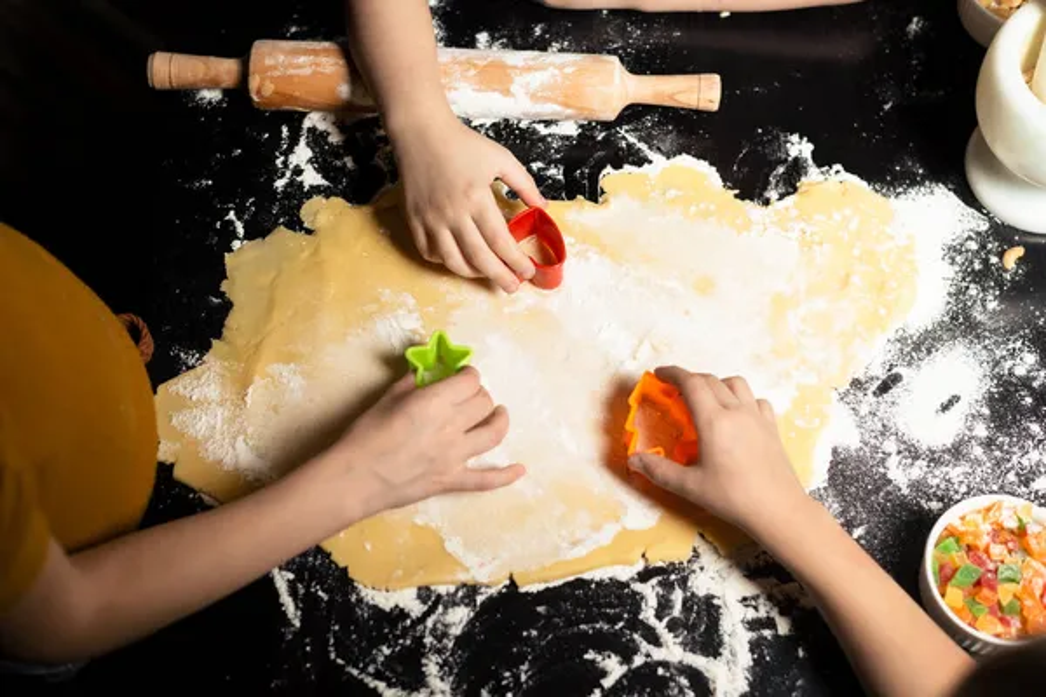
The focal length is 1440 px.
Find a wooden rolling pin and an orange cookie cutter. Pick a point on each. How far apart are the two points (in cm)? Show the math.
Wooden rolling pin: at (462, 82), depth: about 109.0 cm
Orange cookie cutter: at (663, 422), depth: about 100.9 cm
Gap in the image plane: about 29.1 cm
Depth gap = 109.0 - 100.9 = 8.1 cm
Distance = sqrt(gap in the image plane^2 + depth gap^2) = sqrt(29.1^2 + 8.1^2) = 30.2 cm
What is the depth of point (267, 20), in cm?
118.3
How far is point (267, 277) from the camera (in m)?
1.067
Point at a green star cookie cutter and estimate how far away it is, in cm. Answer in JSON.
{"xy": [436, 359], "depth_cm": 100.8}
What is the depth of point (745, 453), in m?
0.952
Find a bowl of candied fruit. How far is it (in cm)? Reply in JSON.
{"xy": [987, 572], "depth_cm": 94.1}
